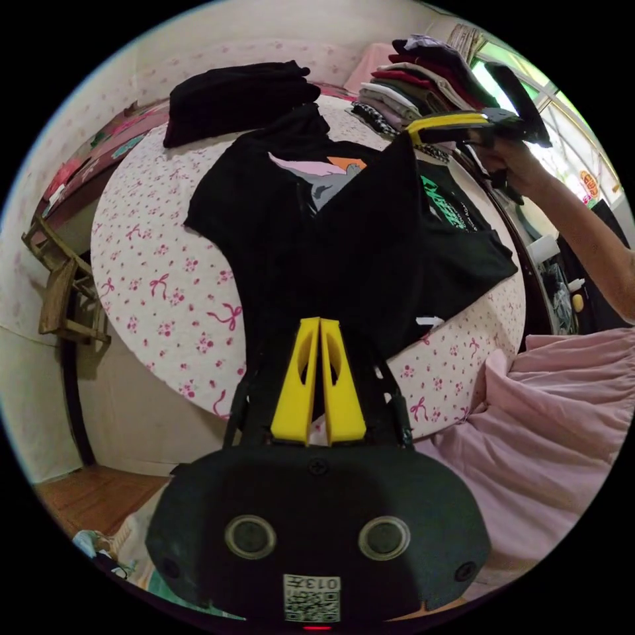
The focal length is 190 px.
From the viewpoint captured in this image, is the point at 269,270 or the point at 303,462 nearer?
the point at 303,462

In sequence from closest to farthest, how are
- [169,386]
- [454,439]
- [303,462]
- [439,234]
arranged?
[303,462]
[169,386]
[454,439]
[439,234]

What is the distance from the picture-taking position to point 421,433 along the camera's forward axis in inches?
7.85

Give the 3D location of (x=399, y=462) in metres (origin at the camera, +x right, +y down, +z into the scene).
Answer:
(0.025, 0.043, 0.045)

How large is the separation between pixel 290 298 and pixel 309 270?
42mm

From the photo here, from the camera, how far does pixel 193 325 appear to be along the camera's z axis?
0.173 meters

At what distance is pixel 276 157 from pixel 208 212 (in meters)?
0.177

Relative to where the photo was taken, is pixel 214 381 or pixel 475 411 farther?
pixel 475 411

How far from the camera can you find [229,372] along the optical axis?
0.171 metres

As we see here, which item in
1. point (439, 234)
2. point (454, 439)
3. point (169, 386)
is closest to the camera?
point (169, 386)

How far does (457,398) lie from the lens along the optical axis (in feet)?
0.736

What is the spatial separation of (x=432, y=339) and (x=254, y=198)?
1.065ft

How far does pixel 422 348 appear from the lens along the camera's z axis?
22.8cm

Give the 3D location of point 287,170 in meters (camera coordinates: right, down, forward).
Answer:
(-0.054, -0.256, 0.252)

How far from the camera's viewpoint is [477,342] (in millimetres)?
262

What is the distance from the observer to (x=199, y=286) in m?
0.184

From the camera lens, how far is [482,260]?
32.1cm

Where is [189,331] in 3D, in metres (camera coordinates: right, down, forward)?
(-0.138, 0.008, 0.170)

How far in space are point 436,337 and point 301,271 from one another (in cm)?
20.9

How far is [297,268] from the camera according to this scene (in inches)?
8.36

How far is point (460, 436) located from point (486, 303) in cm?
27.5

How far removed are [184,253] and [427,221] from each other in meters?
0.412
